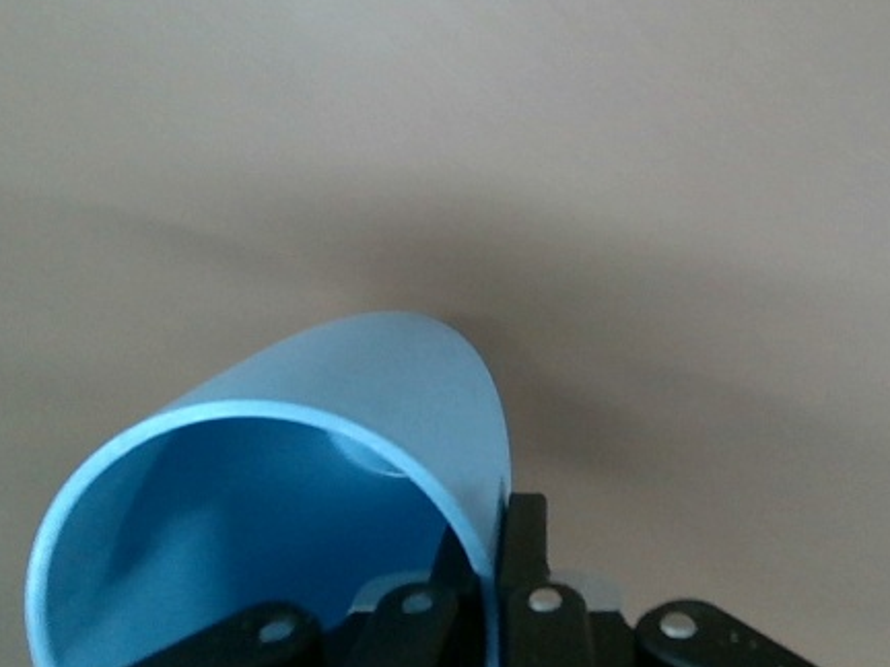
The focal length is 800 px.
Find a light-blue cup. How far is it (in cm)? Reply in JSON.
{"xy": [310, 476], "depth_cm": 22.1}
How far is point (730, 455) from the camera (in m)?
0.305
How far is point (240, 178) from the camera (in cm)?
26.3
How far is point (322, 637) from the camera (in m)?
0.115
